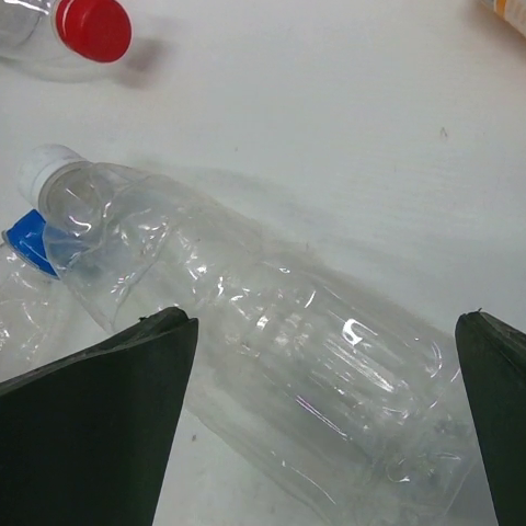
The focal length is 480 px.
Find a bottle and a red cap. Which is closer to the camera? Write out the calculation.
Bottle: pixel (327, 388), depth: about 18.2 cm
Red cap: pixel (91, 21), depth: about 22.8 cm
Depths: 18.2 < 22.8
Closer to the camera: bottle
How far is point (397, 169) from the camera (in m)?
0.208
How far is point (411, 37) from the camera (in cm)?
22.6
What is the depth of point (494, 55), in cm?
21.2
